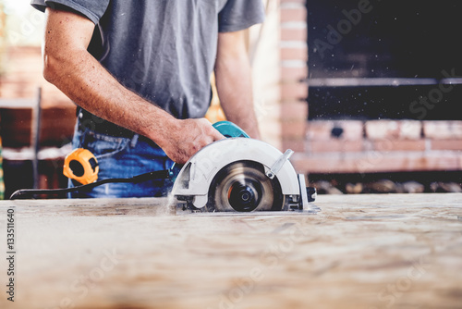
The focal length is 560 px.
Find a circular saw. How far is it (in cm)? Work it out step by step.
Location: (241, 177)
Opposite edges: (180, 171), (315, 191)
Apparent size = √((315 − 180)² + (191 − 171)²) = 136 px
Real size ≈ 25.8 cm
Depth = focal length × real size ÷ apparent size = 560 × 25.8 ÷ 136 = 106.2 cm
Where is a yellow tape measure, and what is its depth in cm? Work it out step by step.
Location: (81, 166)
Opposite edges: (66, 156), (97, 177)
Apparent size = √((97 − 66)² + (177 − 156)²) = 37 px
Real size ≈ 8.1 cm
Depth = focal length × real size ÷ apparent size = 560 × 8.1 ÷ 37 = 122.6 cm
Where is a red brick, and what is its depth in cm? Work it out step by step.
Location: (393, 129)
Opposite edges: (365, 129), (420, 129)
Apparent size = 420 − 365 = 55 px
Real size ≈ 22.6 cm
Depth = focal length × real size ÷ apparent size = 560 × 22.6 ÷ 55 = 230.1 cm
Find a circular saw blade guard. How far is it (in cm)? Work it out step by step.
Location: (230, 154)
Opposite edges: (179, 172), (303, 177)
Apparent size = √((303 − 179)² + (177 − 172)²) = 124 px
Real size ≈ 23.3 cm
Depth = focal length × real size ÷ apparent size = 560 × 23.3 ÷ 124 = 105.2 cm
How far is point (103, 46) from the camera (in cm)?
144.5
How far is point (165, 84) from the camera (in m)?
1.500
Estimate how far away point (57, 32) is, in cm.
127.4
